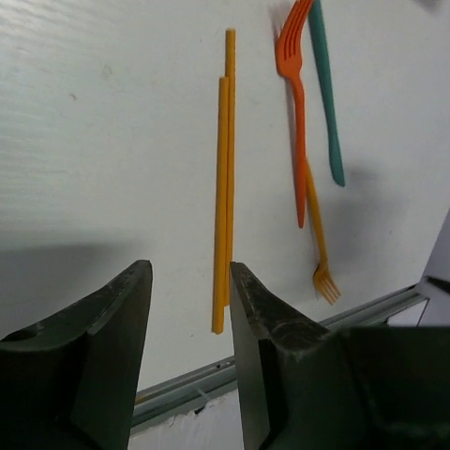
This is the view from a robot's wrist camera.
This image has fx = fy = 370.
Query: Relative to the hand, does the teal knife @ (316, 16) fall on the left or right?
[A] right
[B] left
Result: [A] right
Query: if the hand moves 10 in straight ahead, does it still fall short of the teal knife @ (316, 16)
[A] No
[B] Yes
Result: [A] No
